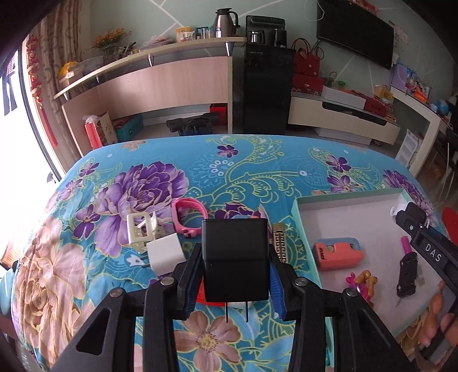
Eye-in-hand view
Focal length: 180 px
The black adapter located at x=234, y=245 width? Around 38 mm across.
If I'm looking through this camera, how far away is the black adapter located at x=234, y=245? Looks like 100 mm.
